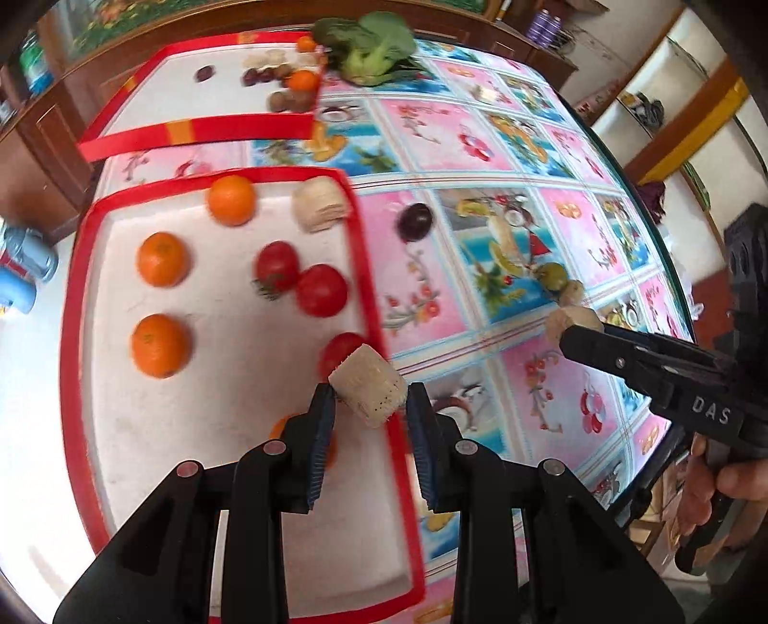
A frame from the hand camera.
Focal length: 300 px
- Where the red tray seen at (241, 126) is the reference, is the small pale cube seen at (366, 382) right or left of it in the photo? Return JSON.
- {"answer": "right"}
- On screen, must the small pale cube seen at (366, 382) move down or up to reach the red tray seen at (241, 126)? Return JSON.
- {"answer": "up"}
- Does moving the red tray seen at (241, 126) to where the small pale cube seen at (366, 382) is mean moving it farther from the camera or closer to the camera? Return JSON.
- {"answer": "closer"}
